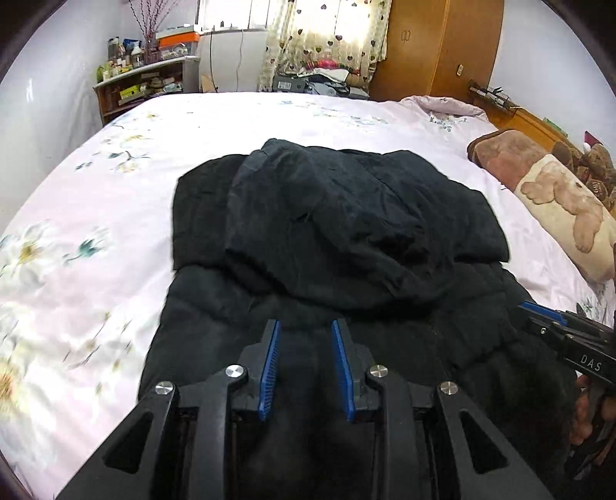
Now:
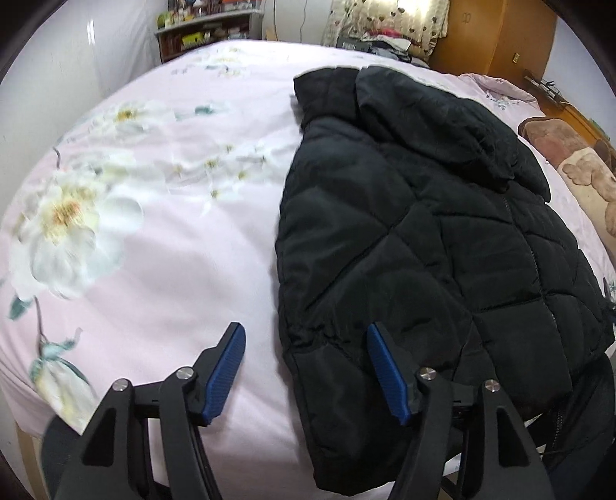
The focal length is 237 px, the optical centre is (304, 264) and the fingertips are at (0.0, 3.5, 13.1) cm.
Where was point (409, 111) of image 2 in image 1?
[300, 227]
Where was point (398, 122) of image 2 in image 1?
[277, 262]
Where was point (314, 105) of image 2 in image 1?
[178, 246]
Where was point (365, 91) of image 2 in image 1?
[235, 217]
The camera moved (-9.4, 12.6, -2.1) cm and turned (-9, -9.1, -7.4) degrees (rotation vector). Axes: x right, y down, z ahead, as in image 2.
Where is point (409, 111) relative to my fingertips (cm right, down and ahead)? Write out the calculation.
Match in image 1: (300, 227)
Lens distortion: too large to triangulate
Estimated depth ≈ 22.1 cm
Right of the camera ≈ 12.7 cm
Down from the camera ≈ -18.4 cm
From the fingertips = (right, down, depth) - fingertips = (12.7, -18.4, 22.1) - (0.0, 3.5, 13.1) = (12.7, -21.9, 9.0) cm
Is that point where the fingertips would close? no
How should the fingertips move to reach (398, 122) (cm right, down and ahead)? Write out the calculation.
Match in image 1: (277, 262)
Lens distortion: too large to triangulate
Estimated depth ≈ 21.6 cm
Right of the camera ≈ 10.6 cm
Down from the camera ≈ -16.0 cm
From the fingertips = (right, down, depth) - fingertips = (10.6, -16.0, 21.6) - (0.0, 3.5, 13.1) = (10.6, -19.5, 8.5) cm
Is that point where the fingertips would close? no
